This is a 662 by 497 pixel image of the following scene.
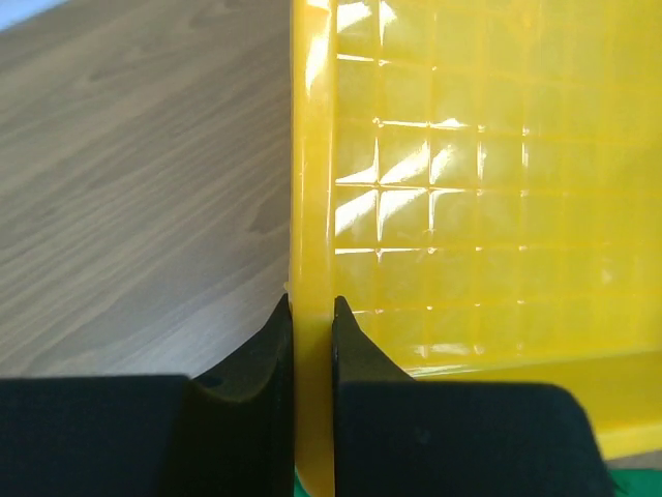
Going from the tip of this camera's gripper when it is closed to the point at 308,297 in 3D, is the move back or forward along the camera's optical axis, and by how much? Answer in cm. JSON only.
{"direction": "back", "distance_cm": 2.9}

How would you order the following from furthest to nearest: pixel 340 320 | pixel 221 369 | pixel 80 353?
pixel 80 353 > pixel 340 320 > pixel 221 369

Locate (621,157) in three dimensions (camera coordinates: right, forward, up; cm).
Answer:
(15.5, 21.6, 5.2)

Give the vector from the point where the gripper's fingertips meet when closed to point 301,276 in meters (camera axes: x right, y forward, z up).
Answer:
(-0.004, -0.029, 0.009)

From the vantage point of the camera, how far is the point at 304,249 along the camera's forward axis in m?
0.12

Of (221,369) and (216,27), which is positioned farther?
(216,27)

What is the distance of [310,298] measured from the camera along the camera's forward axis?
0.395 feet

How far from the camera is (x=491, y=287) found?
201 mm

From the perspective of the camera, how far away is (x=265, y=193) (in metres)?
0.32

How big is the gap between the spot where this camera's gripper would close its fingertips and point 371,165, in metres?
0.07

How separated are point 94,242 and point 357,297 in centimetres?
22.4

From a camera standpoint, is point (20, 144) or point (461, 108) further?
point (20, 144)

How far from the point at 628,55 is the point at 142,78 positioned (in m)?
0.33

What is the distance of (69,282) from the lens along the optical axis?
0.29m

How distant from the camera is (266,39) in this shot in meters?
0.34

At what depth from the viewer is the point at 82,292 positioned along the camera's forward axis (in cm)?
29.3

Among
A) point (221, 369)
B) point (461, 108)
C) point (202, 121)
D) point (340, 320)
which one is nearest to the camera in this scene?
point (221, 369)

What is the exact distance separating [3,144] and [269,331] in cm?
31.5

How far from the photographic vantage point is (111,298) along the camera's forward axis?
0.29 meters

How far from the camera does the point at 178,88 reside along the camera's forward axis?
12.65 inches

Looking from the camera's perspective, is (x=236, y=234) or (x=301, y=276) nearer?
(x=301, y=276)

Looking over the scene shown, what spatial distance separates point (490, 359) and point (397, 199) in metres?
0.09

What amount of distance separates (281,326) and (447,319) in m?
0.11

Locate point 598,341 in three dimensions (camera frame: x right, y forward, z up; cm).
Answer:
(14.4, 21.8, -4.7)

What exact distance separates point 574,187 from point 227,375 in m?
0.21

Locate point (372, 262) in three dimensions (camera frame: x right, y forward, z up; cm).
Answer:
(1.7, 18.3, -0.4)

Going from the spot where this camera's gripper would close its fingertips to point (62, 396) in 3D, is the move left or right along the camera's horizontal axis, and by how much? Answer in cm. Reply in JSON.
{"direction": "left", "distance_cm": 1.7}
